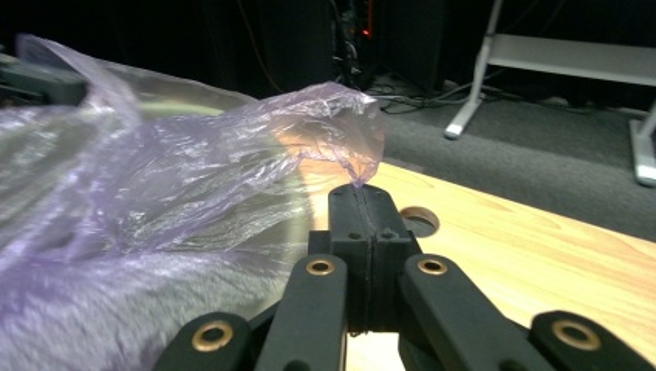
### So how far away from us is point (438,237) in this picture?
That's 0.37m.

### Please report the distance between the lens and point (533,274).
0.33m from the camera.

### Looking at this photo, what's the depth of point (607,176)?
It's about 1.39m away.

### Is point (520,130) out past 0.87m from the camera?
yep

### Estimate the real-world distance between point (297,27) and point (533,274).
Somewhere around 1.42m.

